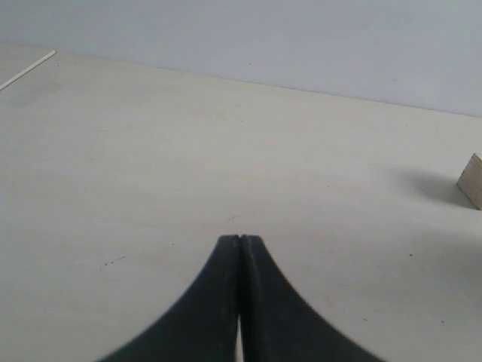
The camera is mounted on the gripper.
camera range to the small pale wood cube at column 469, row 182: 464 mm
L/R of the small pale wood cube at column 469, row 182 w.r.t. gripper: right
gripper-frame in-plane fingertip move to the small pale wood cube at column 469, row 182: 283 mm to the right and 113 mm down
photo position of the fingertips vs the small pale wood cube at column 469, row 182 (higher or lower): lower
